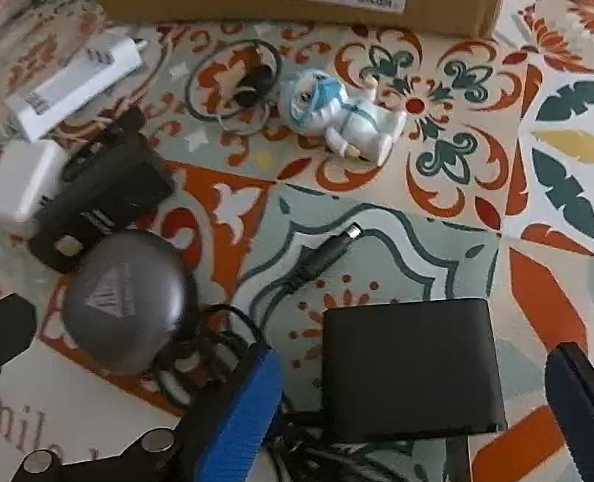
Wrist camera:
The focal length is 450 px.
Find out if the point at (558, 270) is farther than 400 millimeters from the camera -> No.
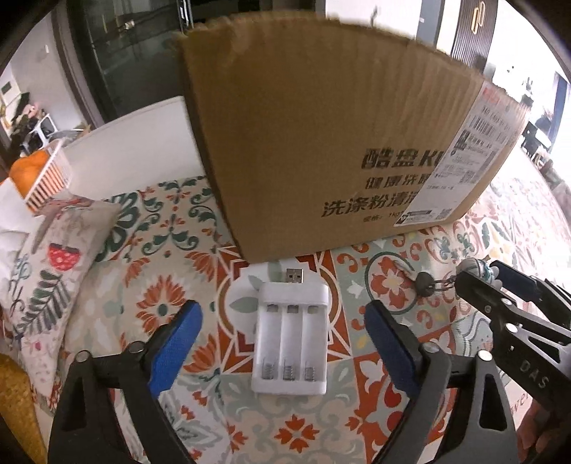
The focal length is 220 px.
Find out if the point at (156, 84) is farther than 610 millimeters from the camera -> No.
